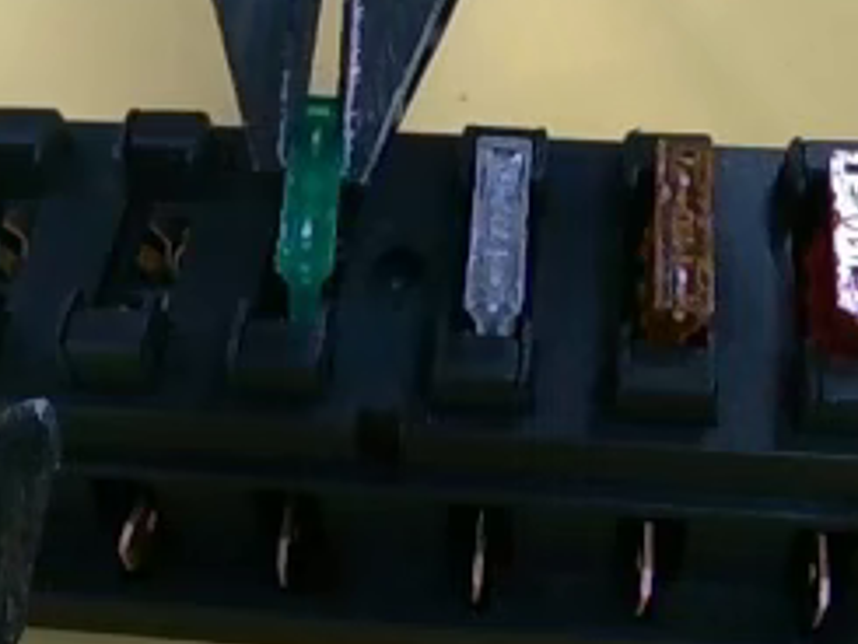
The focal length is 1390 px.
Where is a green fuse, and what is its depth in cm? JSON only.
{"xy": [313, 218], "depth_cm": 12.5}
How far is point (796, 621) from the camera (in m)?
0.126
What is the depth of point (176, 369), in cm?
12.5
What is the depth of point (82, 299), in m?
0.129
